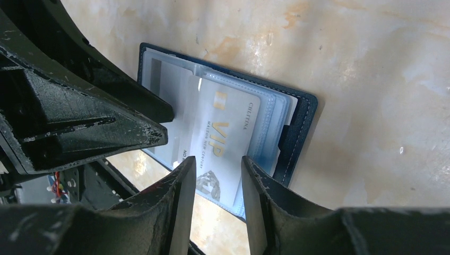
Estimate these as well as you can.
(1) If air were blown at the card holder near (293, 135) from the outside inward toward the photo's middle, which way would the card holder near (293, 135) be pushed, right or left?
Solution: left
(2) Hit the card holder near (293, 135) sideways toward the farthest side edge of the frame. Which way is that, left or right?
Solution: left
